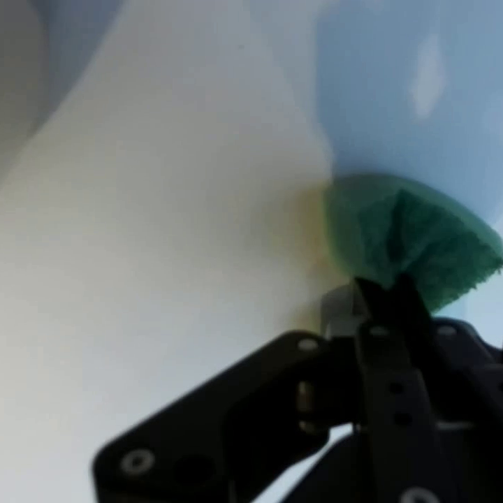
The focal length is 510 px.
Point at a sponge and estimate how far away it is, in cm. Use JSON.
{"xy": [445, 244], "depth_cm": 15.9}
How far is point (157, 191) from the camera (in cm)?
15.6
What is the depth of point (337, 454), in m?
0.09
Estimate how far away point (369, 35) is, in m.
0.15
